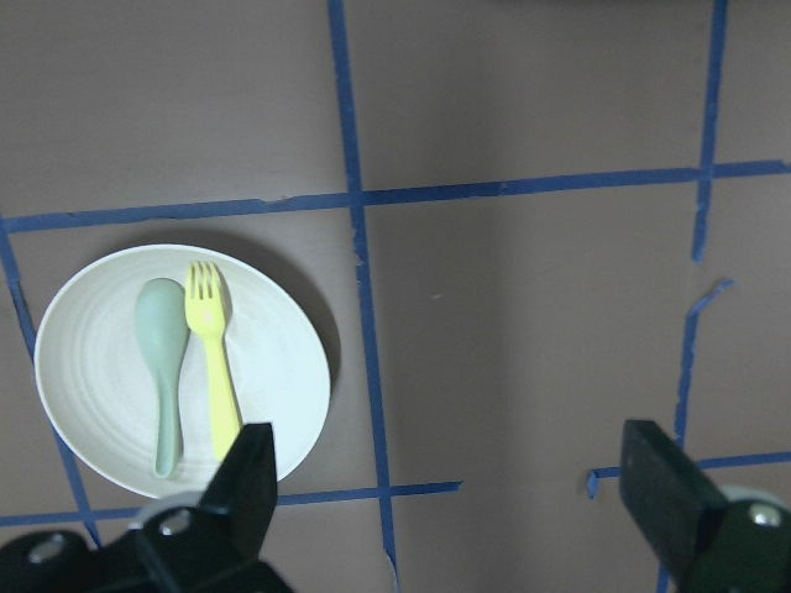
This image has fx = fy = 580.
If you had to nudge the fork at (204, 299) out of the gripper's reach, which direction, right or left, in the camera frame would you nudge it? left
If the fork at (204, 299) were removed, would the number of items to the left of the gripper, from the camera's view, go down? yes
